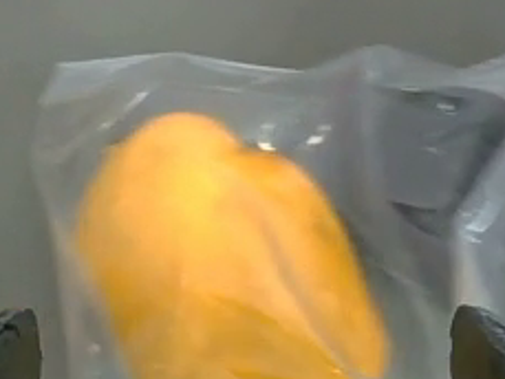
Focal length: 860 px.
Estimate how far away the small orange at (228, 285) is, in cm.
21.4
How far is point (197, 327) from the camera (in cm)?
20.2
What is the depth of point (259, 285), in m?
0.201
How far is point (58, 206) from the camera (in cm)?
24.7
